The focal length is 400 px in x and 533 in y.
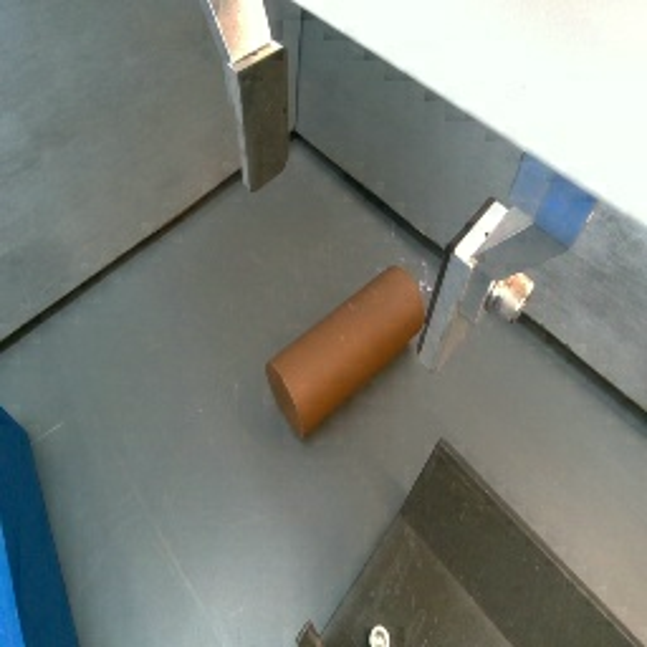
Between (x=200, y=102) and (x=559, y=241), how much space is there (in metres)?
0.320

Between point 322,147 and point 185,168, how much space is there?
125 mm

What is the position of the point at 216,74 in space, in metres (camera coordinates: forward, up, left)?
(0.344, 0.165, 0.087)

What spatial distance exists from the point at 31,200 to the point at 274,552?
0.248 m

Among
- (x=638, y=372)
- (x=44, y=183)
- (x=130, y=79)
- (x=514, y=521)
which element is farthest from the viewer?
(x=130, y=79)

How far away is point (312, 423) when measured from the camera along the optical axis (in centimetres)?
22.8

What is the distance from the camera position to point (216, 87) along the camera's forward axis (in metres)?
0.344

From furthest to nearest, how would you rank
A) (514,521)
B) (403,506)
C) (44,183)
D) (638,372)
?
1. (44,183)
2. (638,372)
3. (403,506)
4. (514,521)

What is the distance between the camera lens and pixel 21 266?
0.277m

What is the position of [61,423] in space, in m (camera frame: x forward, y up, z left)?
(0.252, -0.047, 0.163)

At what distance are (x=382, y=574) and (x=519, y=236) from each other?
161 millimetres

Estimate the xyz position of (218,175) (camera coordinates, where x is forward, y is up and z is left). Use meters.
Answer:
(0.350, 0.100, 0.086)

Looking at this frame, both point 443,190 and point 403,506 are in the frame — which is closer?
point 403,506

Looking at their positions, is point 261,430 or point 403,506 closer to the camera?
point 403,506

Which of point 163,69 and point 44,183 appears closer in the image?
point 44,183

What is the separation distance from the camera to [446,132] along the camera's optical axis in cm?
31.3

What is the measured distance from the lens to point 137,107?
31.2cm

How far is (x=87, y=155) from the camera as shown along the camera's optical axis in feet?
0.967

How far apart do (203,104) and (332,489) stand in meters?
0.263

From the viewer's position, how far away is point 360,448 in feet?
0.807

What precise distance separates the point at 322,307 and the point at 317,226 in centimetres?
6.6

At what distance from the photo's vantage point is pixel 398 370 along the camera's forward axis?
0.273 m

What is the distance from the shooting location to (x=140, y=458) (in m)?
0.242
